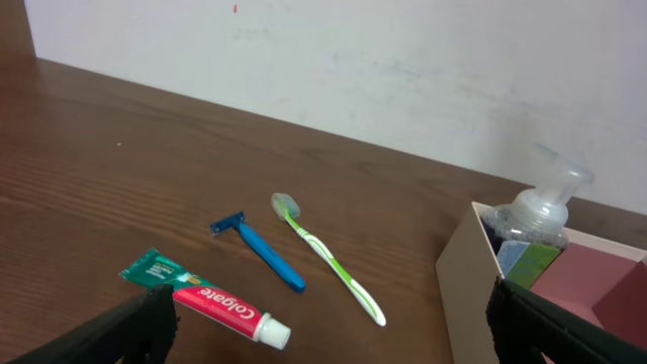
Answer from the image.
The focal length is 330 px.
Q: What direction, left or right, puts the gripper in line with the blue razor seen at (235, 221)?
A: Left
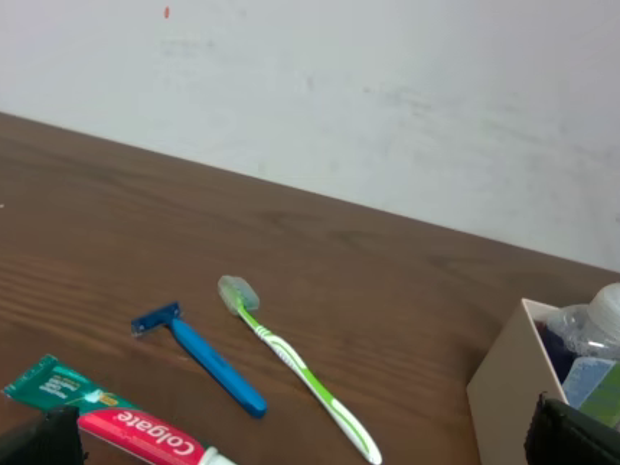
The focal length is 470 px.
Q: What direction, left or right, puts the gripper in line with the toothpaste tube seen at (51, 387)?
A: Left
